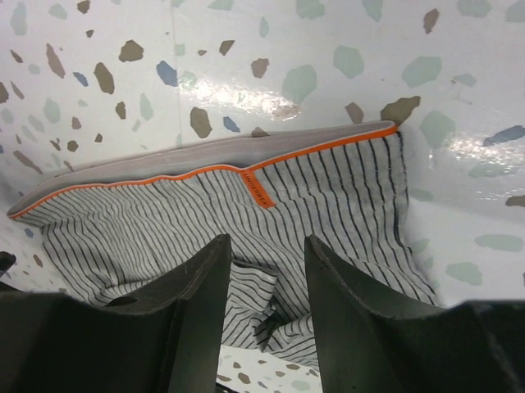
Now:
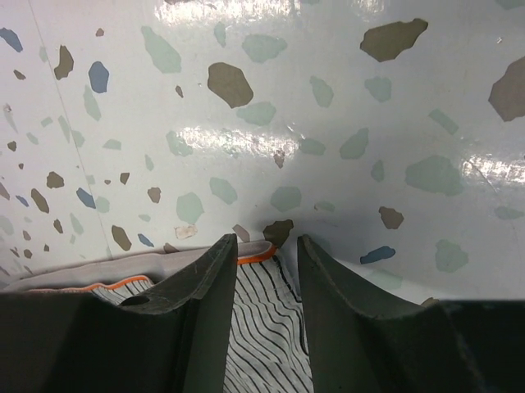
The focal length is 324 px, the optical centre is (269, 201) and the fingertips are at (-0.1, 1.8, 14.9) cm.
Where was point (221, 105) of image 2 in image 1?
out of view
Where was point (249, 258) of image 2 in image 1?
[369, 134]
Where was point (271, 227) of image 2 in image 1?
[392, 105]
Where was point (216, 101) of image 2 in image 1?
out of view
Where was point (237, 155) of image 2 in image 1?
[380, 17]
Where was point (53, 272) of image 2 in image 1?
[102, 165]
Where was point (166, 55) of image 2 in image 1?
out of view
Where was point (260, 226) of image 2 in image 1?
[379, 104]
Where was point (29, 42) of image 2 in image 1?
out of view
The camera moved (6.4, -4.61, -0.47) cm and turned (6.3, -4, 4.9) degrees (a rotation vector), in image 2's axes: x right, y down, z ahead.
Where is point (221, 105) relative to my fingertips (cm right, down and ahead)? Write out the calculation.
Same point in image 1: out of view, so can't triangulate
Estimated depth ≈ 13.5 cm
Right of the camera = (x − centre x) × depth / focal length = (221 − 269) × 13.5 / 324 = -2.0 cm
Down from the camera = (y − centre y) × depth / focal length = (105 − 201) × 13.5 / 324 = -4.0 cm
From the fingertips = (right, down, depth) − fingertips = (-2.0, -4.0, 13.5) − (-0.1, 1.8, 14.9) = (-1.9, -5.8, -1.4) cm
Between the fingers? no
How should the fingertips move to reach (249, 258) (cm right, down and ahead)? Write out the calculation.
Same point in image 1: (369, 134)
Lens distortion: small
Corrected for the turn = (369, 134) rotated by (-6.3, 4, -4.9) degrees = (388, 160)
Disparity in x = 388 − 249 = 139 px
Pixels from centre = 388 − 269 = 119 px
Depth = (focal length × move right − pixels from centre × move ahead) / disparity = (324 × 6.4 − 119 × (-0.47)) / 139 = (2073.6 − (-55.93)) / 139 = 2129.53 / 139 = 15.3 cm
Right of the camera = (x − centre x) × depth / focal length = (249 − 269) × 15.3 / 324 = -0.9 cm
Down from the camera = (y − centre y) × depth / focal length = (258 − 201) × 15.3 / 324 = 2.7 cm
From the fingertips = (right, down, depth) − fingertips = (-0.9, 2.7, 15.3) − (-0.1, 1.8, 14.9) = (-0.8, 0.9, 0.4) cm
Between the fingers? yes
